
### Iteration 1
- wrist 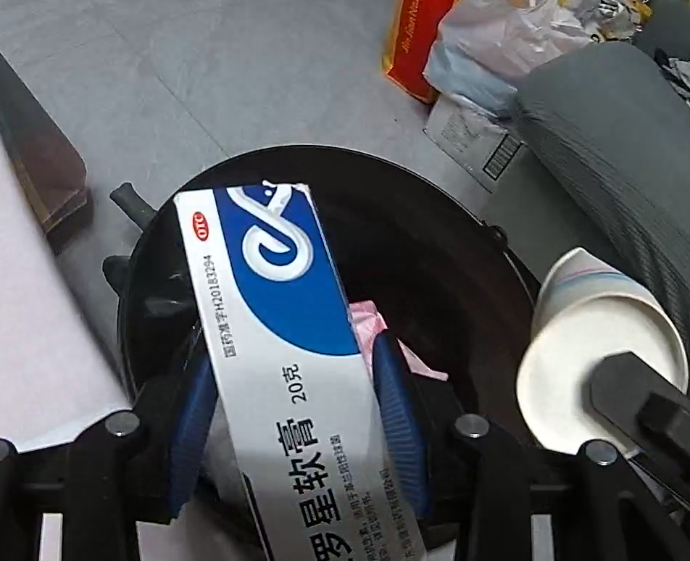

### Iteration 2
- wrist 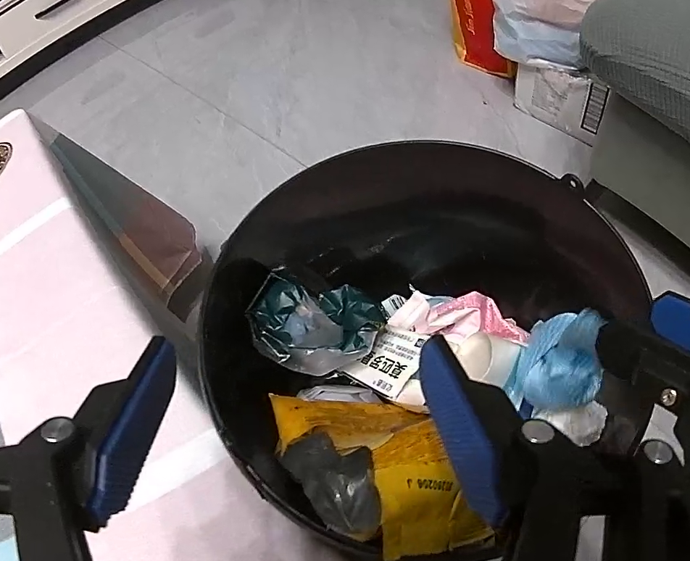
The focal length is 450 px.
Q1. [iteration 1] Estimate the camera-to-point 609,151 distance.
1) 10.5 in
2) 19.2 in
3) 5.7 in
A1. 2

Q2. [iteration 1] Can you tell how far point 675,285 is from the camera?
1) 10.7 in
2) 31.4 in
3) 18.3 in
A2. 3

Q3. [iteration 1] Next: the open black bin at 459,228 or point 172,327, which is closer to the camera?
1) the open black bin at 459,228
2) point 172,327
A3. 2

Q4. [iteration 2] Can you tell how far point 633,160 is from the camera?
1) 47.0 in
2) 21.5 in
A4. 2

